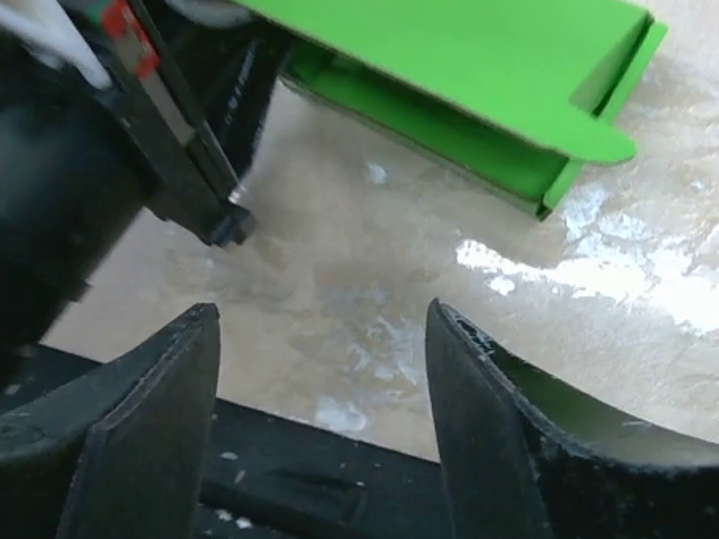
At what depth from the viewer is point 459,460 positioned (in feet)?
0.386

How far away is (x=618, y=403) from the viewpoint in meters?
0.232

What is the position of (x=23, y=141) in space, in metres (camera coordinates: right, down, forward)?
(-0.082, -0.031, 0.146)

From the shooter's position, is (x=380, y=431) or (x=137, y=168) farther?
(x=380, y=431)

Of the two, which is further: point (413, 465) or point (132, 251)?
point (132, 251)

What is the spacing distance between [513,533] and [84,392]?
6.3 centimetres

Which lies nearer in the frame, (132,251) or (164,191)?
(164,191)

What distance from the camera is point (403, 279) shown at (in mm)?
256

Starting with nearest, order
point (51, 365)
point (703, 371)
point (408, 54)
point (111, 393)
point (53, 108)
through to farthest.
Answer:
point (111, 393) → point (53, 108) → point (408, 54) → point (703, 371) → point (51, 365)

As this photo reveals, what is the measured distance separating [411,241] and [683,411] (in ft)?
0.379

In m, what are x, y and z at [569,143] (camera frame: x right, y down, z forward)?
(0.054, -0.033, 0.164)

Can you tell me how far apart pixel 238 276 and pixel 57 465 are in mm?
209

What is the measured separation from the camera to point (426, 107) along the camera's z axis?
0.249m

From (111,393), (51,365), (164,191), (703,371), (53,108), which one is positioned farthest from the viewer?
(51,365)

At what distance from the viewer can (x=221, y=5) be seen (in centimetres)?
19.6

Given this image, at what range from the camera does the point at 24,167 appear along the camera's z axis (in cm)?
14.6

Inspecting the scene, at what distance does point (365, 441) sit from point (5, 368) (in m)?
0.137

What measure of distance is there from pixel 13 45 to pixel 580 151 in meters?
0.144

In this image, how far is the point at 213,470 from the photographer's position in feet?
0.827

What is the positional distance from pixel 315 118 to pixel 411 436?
14.2 centimetres

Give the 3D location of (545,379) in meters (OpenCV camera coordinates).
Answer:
(0.028, 0.017, 0.098)

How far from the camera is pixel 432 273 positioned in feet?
0.833

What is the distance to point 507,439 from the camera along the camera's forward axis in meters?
0.087
